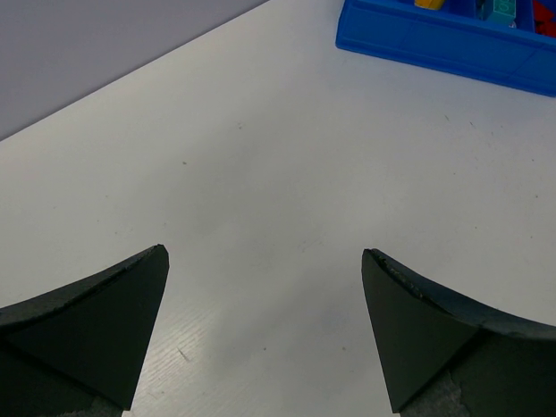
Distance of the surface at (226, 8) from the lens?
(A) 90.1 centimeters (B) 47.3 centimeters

B

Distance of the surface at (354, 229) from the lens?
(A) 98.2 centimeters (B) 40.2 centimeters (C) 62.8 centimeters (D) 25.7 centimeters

B

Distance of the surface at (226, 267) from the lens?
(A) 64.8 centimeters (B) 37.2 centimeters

B

